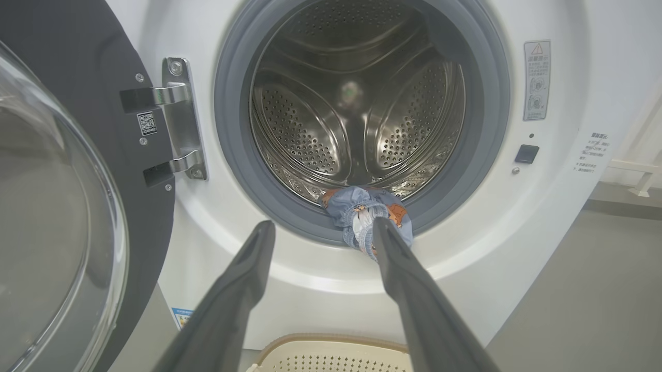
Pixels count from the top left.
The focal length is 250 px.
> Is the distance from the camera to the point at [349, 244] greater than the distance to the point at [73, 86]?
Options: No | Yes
Yes
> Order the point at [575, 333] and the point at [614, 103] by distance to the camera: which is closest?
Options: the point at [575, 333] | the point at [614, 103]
the point at [614, 103]
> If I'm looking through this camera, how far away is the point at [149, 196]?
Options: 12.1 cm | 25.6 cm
25.6 cm
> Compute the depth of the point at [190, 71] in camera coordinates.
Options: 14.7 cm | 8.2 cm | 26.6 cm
26.6 cm
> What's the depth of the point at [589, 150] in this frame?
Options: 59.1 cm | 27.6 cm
27.6 cm
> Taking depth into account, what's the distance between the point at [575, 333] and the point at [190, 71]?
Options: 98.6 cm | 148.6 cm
98.6 cm
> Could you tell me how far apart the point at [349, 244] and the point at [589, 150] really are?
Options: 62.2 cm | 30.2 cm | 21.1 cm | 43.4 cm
30.2 cm
